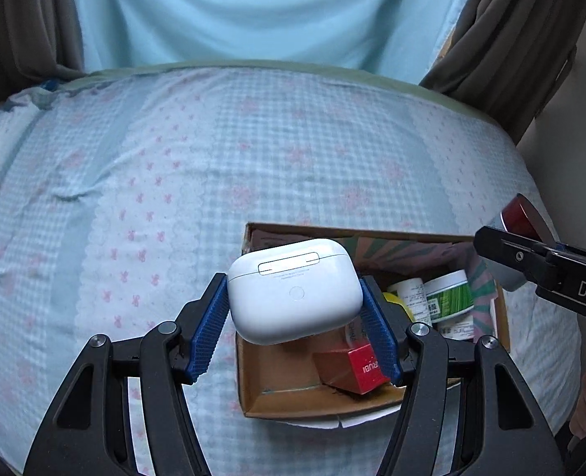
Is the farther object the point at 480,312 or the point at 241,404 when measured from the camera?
the point at 480,312

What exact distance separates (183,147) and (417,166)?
427mm

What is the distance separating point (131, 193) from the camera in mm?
325

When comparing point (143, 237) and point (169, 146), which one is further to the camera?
point (169, 146)

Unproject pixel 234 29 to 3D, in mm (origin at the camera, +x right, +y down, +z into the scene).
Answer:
(-192, -656, 588)

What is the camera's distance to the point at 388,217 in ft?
1.215

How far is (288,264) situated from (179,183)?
0.309 metres

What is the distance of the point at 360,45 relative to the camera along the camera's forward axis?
0.655 meters

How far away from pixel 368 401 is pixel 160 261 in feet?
0.935

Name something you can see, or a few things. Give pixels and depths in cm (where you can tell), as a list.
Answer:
- white earbud case (294, 292): 9.4 cm
- blue checked sheet (212, 169): 36.2 cm
- open cardboard box (270, 404): 19.1 cm
- red carton (356, 369): 18.3 cm
- wall (583, 107)
- green-labelled jar (447, 296): 26.9 cm

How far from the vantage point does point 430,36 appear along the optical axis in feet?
1.900

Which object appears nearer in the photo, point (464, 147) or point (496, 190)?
point (496, 190)

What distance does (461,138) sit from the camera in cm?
50.1

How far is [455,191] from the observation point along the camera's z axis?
42.1 centimetres

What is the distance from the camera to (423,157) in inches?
17.49

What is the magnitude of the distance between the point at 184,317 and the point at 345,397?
0.641ft

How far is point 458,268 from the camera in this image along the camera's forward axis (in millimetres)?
325

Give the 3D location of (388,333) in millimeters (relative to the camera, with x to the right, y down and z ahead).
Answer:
(30, 31, 73)
